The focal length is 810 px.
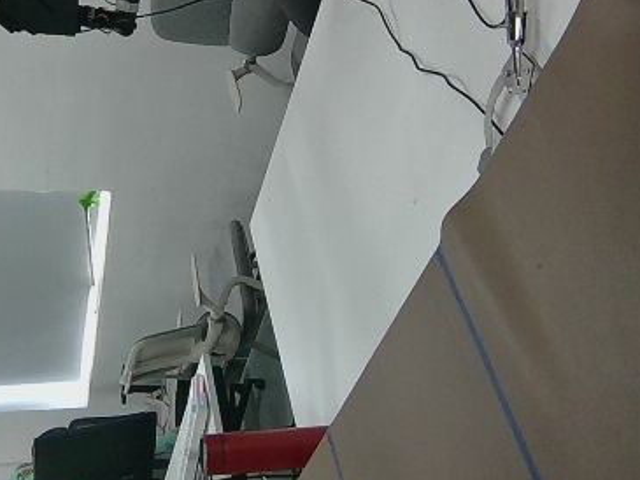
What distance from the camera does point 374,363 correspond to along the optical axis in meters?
0.993

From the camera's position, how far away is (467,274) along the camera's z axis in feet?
2.590

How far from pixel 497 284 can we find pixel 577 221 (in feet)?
0.399

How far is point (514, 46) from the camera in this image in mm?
850

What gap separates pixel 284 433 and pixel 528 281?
28.81 inches

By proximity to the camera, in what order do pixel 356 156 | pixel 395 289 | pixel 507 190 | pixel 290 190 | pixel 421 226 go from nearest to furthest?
pixel 507 190
pixel 421 226
pixel 395 289
pixel 356 156
pixel 290 190

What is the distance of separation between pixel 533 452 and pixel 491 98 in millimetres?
390

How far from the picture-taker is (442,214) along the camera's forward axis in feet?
3.414

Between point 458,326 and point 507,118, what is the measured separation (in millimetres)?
245

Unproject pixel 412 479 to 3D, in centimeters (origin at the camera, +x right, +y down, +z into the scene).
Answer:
(9.8, 25.7, 90.9)

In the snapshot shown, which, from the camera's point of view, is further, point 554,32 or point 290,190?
point 290,190

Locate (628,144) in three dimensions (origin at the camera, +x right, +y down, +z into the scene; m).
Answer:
(0.215, -0.068, 0.590)

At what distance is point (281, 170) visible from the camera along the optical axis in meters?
1.634

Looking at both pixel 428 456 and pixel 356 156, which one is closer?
pixel 428 456

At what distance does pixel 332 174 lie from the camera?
138.2cm

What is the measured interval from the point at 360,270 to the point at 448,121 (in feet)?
1.113

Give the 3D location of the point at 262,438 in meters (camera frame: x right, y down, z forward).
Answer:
(-0.094, 0.318, 1.322)

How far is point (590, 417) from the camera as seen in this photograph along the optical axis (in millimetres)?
640

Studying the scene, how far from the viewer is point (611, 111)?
60.3 centimetres

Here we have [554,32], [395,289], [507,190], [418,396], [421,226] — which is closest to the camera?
[507,190]

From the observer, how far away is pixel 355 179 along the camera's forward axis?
1288 millimetres

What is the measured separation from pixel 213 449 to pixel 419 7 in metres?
0.739

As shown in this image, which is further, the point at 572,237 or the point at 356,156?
the point at 356,156
